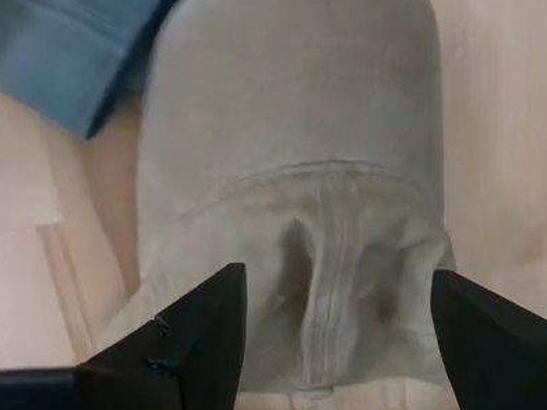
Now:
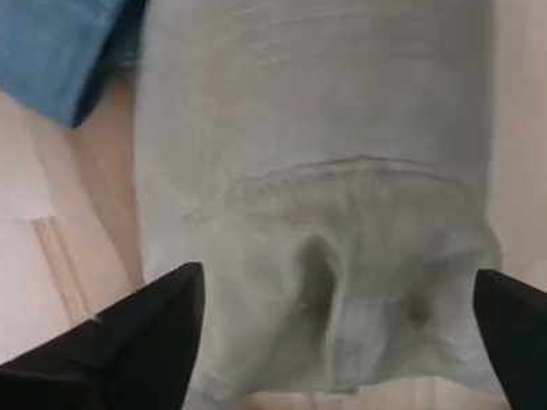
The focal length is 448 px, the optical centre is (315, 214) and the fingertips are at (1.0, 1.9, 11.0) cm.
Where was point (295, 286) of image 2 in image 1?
[276, 270]
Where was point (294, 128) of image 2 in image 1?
[278, 136]
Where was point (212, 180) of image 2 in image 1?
[207, 181]
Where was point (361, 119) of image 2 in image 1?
[333, 128]
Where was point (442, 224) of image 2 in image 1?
[402, 219]
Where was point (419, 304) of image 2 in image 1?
[386, 299]
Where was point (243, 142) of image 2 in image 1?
[235, 148]
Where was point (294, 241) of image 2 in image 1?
[276, 233]
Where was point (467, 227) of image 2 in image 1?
[421, 221]
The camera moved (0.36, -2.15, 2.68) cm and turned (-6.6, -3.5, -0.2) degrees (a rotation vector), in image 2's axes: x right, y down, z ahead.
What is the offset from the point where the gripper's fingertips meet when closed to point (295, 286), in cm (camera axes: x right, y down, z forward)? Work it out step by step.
Same point in image 1: (276, 270)
Lens distortion: small
Without the rotation = (276, 270) rotated by (6.6, 3.5, 0.2) degrees = (304, 218)
Parallax in y = 218 - 286 = -68 px
Pixels from centre = 218 - 214 = 4 px
Depth = (focal length × move down - pixels from centre × move ahead) / parallax = (448 × (-2.15) - 4 × 2.68) / (-68) = (-963.2 - 10.72) / (-68) = -973.92 / (-68) = 14.3 cm
Right of the camera = (x - centre x) × depth / focal length = (295 - 315) × 14.3 / 448 = -0.6 cm
Down from the camera = (y - centre y) × depth / focal length = (286 - 214) × 14.3 / 448 = 2.3 cm
From the fingertips = (right, down, depth) - fingertips = (-0.6, 2.3, 14.3) - (1.0, 1.9, 11.0) = (-1.6, 0.4, 3.3) cm
Would closing now pinch that exact spot? no
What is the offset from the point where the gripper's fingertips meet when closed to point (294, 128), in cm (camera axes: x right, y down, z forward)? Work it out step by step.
Same point in image 1: (278, 136)
Lens distortion: small
Without the rotation = (278, 136) rotated by (6.6, 3.5, 0.2) degrees = (305, 82)
Parallax in y = 82 - 128 = -46 px
Pixels from centre = 82 - 214 = -132 px
Depth = (focal length × move down - pixels from centre × move ahead) / parallax = (448 × (-2.15) - (-132) × 2.68) / (-46) = (-963.2 - (-353.76)) / (-46) = -609.44 / (-46) = 13.2 cm
Right of the camera = (x - centre x) × depth / focal length = (294 - 315) × 13.2 / 448 = -0.6 cm
Down from the camera = (y - centre y) × depth / focal length = (128 - 214) × 13.2 / 448 = -2.5 cm
From the fingertips = (right, down, depth) - fingertips = (-0.6, -2.5, 13.2) - (1.0, 1.9, 11.0) = (-1.6, -4.4, 2.2) cm
Would closing now pinch that exact spot? no
